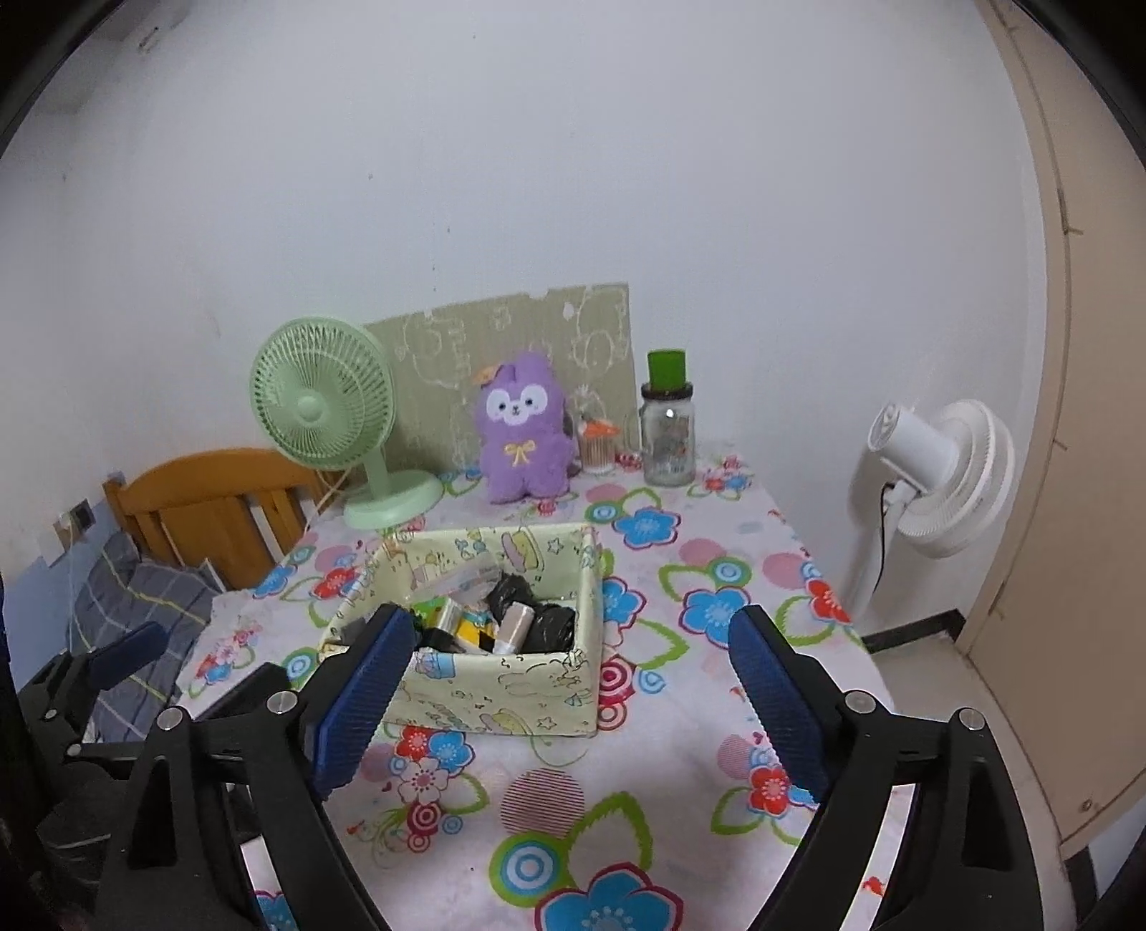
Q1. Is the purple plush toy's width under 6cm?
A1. No

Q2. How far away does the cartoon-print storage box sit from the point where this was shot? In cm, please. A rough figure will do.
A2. 26

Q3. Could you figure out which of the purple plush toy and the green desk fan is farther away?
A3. purple plush toy

